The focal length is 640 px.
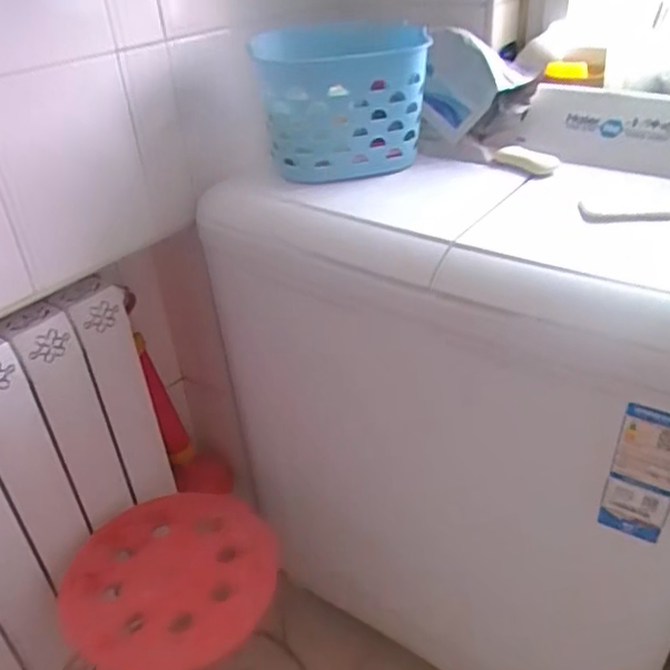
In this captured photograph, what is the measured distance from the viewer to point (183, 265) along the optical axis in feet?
3.454

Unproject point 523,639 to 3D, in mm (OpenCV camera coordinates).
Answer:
(316, 510, 1073)

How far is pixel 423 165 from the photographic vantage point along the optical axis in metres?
0.991

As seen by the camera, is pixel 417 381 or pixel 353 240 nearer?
pixel 353 240

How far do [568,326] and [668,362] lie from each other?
9.9 centimetres

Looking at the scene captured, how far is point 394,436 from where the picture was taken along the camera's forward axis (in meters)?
1.025

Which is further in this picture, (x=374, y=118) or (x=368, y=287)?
(x=374, y=118)

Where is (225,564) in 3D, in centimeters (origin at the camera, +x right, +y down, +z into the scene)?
(-15.7, 33.0, 91.9)

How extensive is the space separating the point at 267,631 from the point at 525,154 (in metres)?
0.970

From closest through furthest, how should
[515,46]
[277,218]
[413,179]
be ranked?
[277,218] → [413,179] → [515,46]

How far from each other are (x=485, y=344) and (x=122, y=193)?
2.084 feet

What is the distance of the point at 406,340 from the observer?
2.729 ft

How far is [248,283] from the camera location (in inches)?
37.47

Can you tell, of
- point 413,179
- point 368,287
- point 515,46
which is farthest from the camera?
point 515,46

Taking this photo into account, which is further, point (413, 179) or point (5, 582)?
point (413, 179)

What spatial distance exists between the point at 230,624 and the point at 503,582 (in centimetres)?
47.3

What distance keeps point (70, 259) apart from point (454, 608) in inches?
36.77

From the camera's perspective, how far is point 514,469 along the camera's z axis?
0.922 meters

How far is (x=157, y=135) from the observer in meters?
0.891

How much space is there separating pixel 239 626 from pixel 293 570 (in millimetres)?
450

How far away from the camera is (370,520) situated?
115.8cm

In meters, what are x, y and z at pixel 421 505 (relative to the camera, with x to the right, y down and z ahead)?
(0.146, 0.289, 1.083)

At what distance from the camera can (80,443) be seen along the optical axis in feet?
3.259
